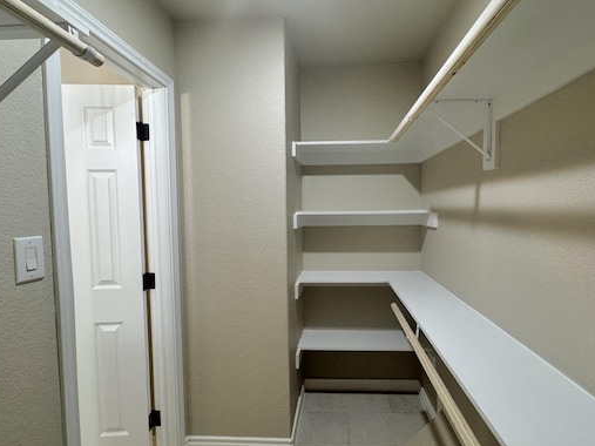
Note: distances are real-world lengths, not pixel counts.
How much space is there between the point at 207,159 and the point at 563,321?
1712mm

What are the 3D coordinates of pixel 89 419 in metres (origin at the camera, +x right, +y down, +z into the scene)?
(-1.12, 1.08, 1.80)

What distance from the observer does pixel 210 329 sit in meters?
1.83

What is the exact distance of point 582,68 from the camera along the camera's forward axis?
69 centimetres

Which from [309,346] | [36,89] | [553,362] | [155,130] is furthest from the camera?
[309,346]

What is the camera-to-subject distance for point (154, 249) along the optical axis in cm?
173

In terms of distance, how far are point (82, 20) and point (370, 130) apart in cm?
171

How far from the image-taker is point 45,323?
104cm

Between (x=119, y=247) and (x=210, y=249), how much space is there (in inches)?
17.8

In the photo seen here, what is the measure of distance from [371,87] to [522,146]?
4.98 ft

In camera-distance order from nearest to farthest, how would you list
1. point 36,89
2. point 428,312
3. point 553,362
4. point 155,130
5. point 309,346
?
point 553,362, point 36,89, point 428,312, point 155,130, point 309,346

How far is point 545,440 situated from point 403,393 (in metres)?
1.95

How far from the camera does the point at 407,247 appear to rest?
2254 millimetres

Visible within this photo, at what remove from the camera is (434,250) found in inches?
74.0

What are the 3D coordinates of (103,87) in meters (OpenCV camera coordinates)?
(-0.98, -0.70, 1.69)

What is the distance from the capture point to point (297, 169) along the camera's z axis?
7.06 ft

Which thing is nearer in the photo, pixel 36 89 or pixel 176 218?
pixel 36 89

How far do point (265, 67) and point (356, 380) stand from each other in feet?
7.43

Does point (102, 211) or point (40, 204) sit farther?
point (102, 211)

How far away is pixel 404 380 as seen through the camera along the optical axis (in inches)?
91.0

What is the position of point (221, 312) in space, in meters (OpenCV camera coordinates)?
(-0.43, 0.52, 1.82)

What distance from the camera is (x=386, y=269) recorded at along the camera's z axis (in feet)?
7.48

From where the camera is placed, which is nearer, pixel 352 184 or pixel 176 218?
pixel 176 218
